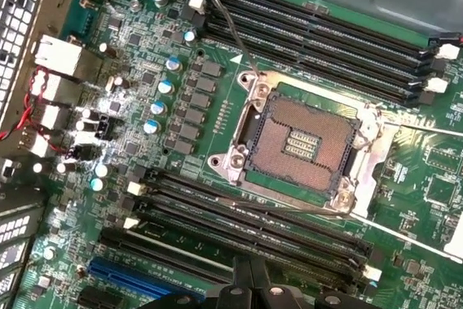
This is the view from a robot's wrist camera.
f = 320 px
- What's the CPU socket's width? Answer in metres. Number only.
= 0.06
